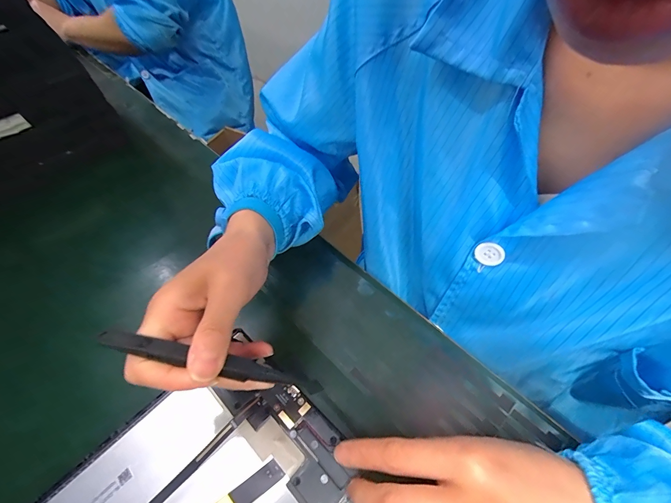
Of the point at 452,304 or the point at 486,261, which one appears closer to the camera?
the point at 486,261

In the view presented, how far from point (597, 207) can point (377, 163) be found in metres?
0.15

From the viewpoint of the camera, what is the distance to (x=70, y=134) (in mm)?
454

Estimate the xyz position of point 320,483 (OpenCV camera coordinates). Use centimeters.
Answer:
(-1.0, 15.1, 20.8)

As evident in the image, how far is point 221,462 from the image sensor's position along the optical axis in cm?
22.1

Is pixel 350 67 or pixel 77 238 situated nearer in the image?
pixel 350 67

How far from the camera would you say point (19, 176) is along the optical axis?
44.5 cm

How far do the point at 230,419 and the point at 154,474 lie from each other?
0.06 metres

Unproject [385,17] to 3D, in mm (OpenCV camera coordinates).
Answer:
(35, -164, 223)

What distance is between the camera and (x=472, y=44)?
0.19 m

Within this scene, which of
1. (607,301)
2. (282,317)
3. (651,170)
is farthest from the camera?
(282,317)

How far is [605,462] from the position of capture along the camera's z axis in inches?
7.13

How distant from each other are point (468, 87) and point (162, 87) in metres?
0.92

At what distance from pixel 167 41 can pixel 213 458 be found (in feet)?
2.53

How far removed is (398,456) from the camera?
18.3 centimetres

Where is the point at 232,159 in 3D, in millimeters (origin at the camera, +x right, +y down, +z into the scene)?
(-94, -84, 290)

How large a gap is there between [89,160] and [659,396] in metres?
0.68

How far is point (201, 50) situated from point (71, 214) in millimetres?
531

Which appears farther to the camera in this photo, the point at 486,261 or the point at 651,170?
the point at 486,261

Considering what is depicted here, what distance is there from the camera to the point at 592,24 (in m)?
0.08

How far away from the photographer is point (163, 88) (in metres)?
0.86

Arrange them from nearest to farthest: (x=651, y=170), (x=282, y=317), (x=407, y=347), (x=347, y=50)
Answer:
(x=651, y=170)
(x=347, y=50)
(x=407, y=347)
(x=282, y=317)

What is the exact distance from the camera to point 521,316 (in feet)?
0.78
